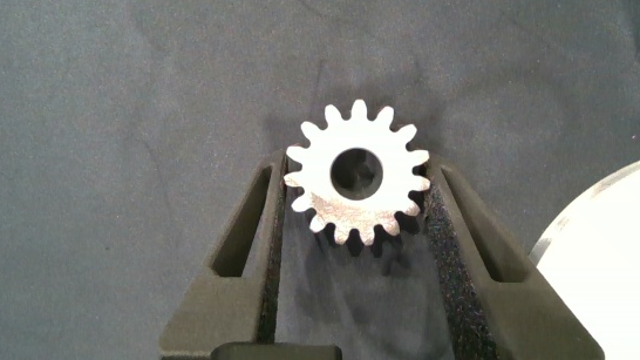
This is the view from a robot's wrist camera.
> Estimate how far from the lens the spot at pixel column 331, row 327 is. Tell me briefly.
The camera is separated from the spot at pixel column 331, row 327 by 14.3 centimetres.
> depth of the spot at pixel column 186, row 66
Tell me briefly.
The spot at pixel column 186, row 66 sits 13.2 centimetres from the camera.
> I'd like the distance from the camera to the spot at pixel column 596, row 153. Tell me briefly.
In camera coordinates, the spot at pixel column 596, row 153 has a depth of 12.9 centimetres.
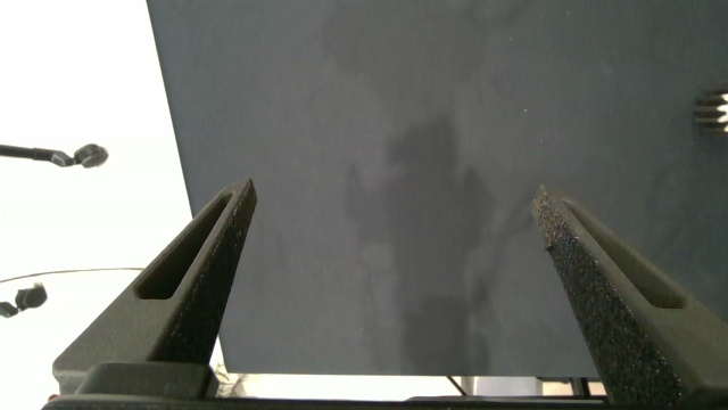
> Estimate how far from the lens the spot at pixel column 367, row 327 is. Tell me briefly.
The camera is separated from the spot at pixel column 367, row 327 by 36.8 centimetres.
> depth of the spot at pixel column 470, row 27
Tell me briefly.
The spot at pixel column 470, row 27 sits 29.5 centimetres from the camera.
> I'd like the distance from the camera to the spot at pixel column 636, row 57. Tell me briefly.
In camera coordinates, the spot at pixel column 636, row 57 has a depth of 28.3 centimetres.
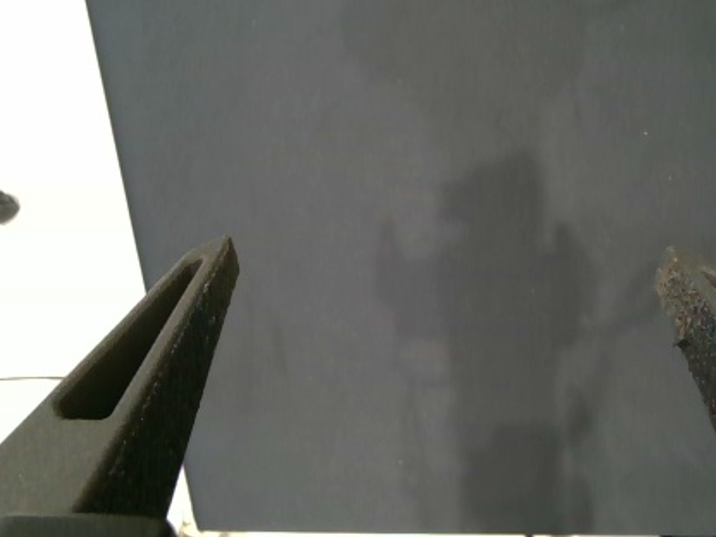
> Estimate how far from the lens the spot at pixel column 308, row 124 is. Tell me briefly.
The camera is separated from the spot at pixel column 308, row 124 by 33.6 centimetres.
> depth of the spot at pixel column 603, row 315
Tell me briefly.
The spot at pixel column 603, row 315 sits 31.8 centimetres from the camera.
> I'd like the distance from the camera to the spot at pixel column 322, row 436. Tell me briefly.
In camera coordinates, the spot at pixel column 322, row 436 has a depth of 37.6 centimetres.
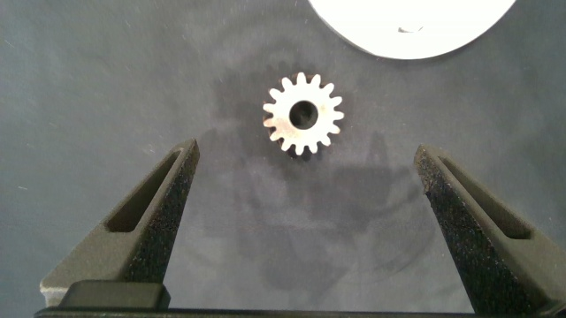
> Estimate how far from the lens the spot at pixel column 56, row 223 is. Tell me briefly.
The camera is separated from the spot at pixel column 56, row 223 by 17.5 centimetres.
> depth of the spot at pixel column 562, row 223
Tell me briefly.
The spot at pixel column 562, row 223 sits 21.1 centimetres from the camera.
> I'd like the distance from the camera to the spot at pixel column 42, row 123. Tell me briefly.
In camera coordinates, the spot at pixel column 42, row 123 has a depth of 16.1 centimetres.
